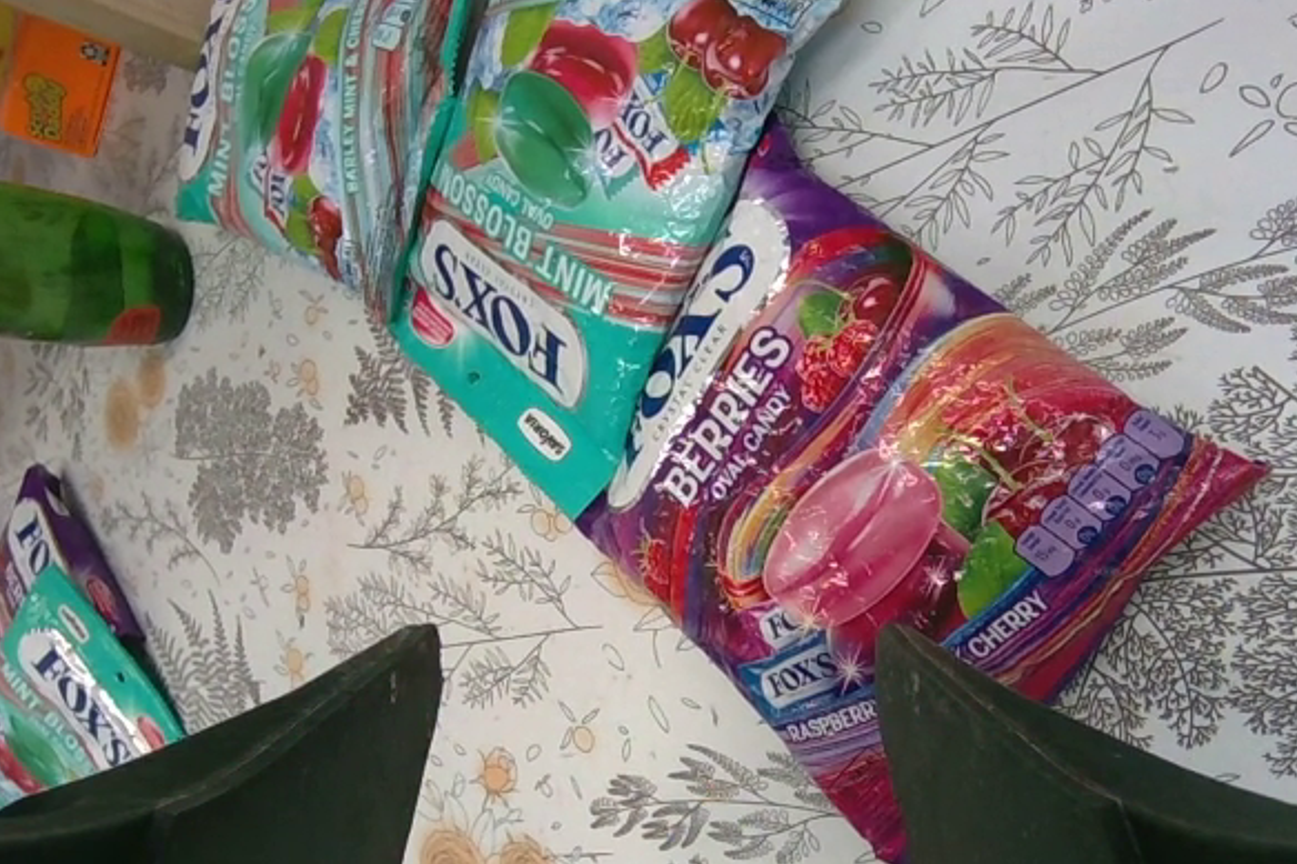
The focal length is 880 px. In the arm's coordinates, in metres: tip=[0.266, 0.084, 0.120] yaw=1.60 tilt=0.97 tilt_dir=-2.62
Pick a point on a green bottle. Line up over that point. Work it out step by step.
Green bottle: at (47, 265)
Where the gripper would land: (845, 594)
Gap right in the image ≈ -0.355 m
Gap up in the image ≈ 0.121 m
Image right, in the arm's axes = (cos(yaw), sin(yaw)) = (cos(1.60), sin(1.60)) = (-0.029, 1.000)
Image up, in the arm's axes = (-sin(yaw), cos(yaw)) = (-1.000, -0.029)
Move = gap right × image right + gap up × image up = -0.355 × (-0.029, 1.000) + 0.121 × (-1.000, -0.029) = (-0.111, -0.359) m
New position = tip + move = (0.266, 0.084) + (-0.111, -0.359) = (0.155, -0.275) m
Distance to move = √((-0.111)² + (-0.359)²) = 0.376 m
Lined up before the move (within 0.02 m)? 0.376 ≥ 0.02, so no
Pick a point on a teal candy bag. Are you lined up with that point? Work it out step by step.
Teal candy bag: at (605, 127)
Where the gripper would land: (845, 594)
Gap right in the image ≈ -0.070 m
Gap up in the image ≈ 0.126 m
Image right, in the arm's axes = (cos(yaw), sin(yaw)) = (cos(1.60), sin(1.60)) = (-0.029, 1.000)
Image up, in the arm's axes = (-sin(yaw), cos(yaw)) = (-1.000, -0.029)
Move = gap right × image right + gap up × image up = -0.070 × (-0.029, 1.000) + 0.126 × (-1.000, -0.029) = (-0.124, -0.074) m
New position = tip + move = (0.266, 0.084) + (-0.124, -0.074) = (0.142, 0.010) m
Distance to move = √((-0.124)² + (-0.074)²) = 0.144 m
Lined up (within 0.02 m)? 0.144 ≥ 0.02, so no
